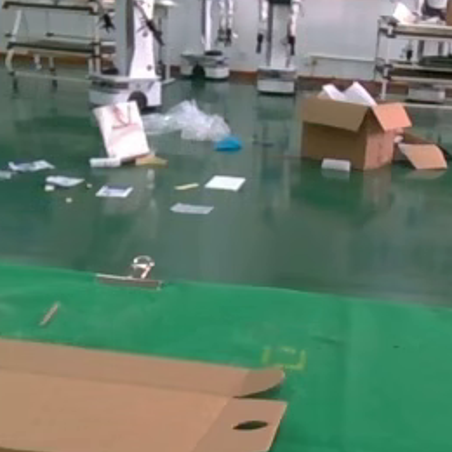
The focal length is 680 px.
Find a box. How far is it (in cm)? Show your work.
Pixel: (355, 132)
Edges: (301, 130), (394, 138)
Size in the image = sqrt((394 - 301)^2 + (138 - 130)^2) = 93 px
Real size ≈ 57.3 cm
Distance from the camera = focal length * real size / size in the image = 680 * 57.3 / 93 = 419.0 cm
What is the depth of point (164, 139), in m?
4.482
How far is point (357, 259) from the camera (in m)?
2.883
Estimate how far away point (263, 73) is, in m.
5.846
